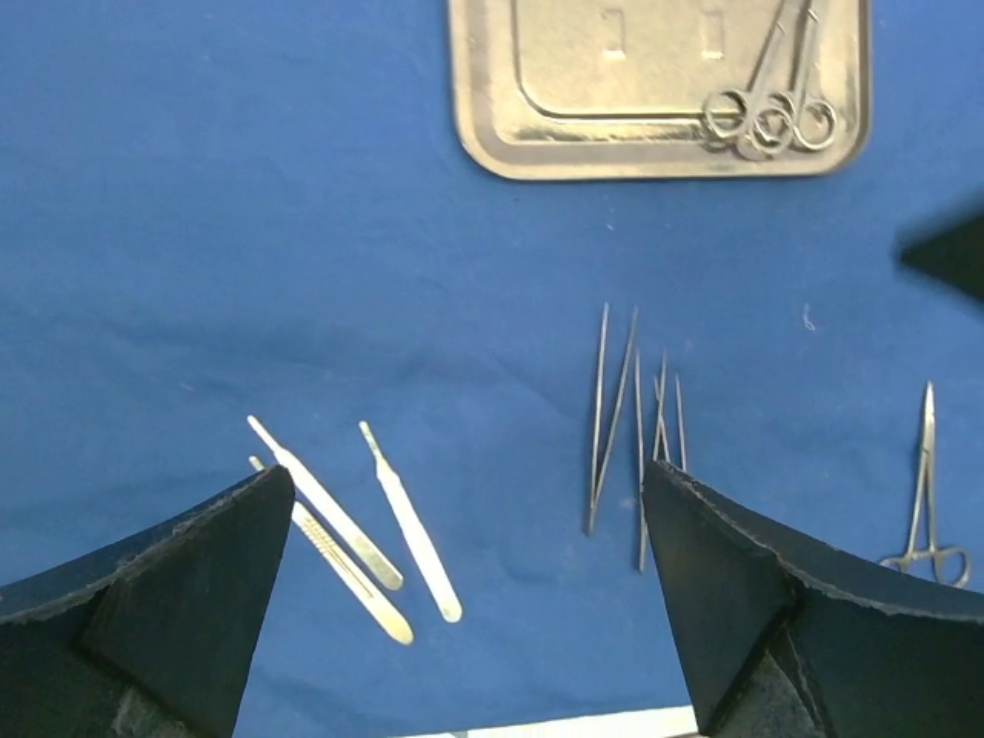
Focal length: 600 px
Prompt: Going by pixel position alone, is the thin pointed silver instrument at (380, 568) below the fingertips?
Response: Yes.

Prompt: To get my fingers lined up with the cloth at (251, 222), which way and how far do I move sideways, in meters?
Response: It comes to 0.121 m left.

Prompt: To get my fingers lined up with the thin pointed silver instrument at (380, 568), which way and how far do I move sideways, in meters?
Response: It comes to 0.059 m left.

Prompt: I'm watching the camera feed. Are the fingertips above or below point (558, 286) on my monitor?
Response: In the picture, the fingertips are below point (558, 286).

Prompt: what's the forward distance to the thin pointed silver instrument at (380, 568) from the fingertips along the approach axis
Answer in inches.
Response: I'd say 2.4 in.

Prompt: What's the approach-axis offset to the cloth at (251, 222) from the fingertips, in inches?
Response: About 7.3 in, forward only.

